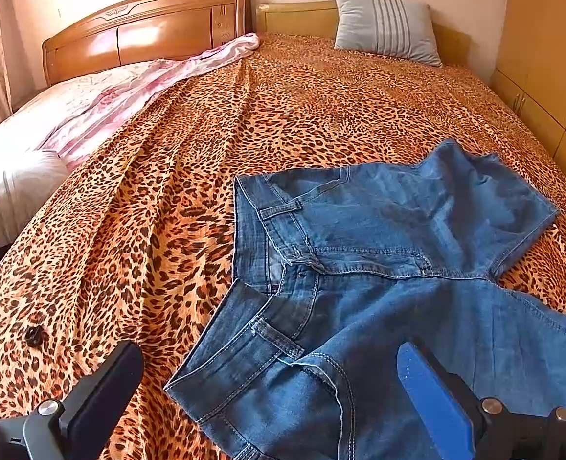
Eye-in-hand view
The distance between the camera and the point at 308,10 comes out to 1327 mm.
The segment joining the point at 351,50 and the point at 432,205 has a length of 1078 mm.
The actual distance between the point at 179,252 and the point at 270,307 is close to 146 mm.
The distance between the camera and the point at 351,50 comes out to 1138 mm.
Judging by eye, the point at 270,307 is 247 mm from the camera.
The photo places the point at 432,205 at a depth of 379 mm.
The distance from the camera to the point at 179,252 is 334 mm.
